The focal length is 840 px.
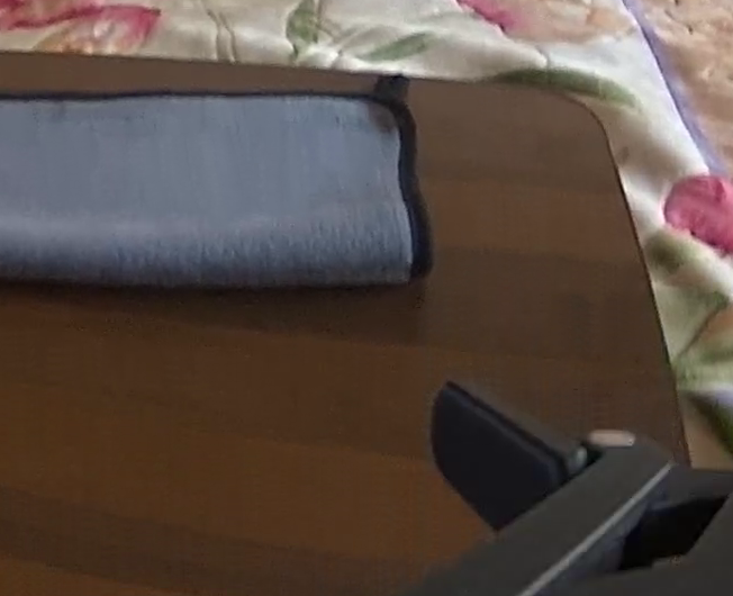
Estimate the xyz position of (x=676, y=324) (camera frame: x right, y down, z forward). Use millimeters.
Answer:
(164, 17, 416)

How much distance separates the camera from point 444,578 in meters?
0.07

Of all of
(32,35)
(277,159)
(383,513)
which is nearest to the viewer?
(383,513)

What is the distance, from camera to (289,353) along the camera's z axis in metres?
0.37

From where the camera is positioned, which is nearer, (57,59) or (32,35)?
(57,59)

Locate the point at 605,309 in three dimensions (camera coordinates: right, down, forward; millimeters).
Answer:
(120, 8, 406)

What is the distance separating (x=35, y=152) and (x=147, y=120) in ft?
0.23

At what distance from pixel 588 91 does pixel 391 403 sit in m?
0.31

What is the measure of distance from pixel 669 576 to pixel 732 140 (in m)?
0.55

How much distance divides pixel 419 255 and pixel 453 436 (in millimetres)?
261

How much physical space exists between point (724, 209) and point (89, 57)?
1.450 ft

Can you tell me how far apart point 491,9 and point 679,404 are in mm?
414

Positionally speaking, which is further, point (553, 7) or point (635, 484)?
point (553, 7)

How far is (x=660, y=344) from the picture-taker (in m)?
0.39

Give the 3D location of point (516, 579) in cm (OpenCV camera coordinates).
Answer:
(1.4, 2.5, 7.2)

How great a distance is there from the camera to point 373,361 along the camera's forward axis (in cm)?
37.0

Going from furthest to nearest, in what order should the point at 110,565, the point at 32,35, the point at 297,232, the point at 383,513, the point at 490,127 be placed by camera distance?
1. the point at 32,35
2. the point at 490,127
3. the point at 297,232
4. the point at 383,513
5. the point at 110,565

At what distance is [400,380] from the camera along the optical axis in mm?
364

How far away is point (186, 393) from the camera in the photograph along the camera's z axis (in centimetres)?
34.7

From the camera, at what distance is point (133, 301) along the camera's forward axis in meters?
0.38

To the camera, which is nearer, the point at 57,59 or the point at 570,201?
the point at 570,201

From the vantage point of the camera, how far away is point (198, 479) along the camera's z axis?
0.32 metres

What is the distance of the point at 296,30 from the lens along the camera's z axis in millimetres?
630
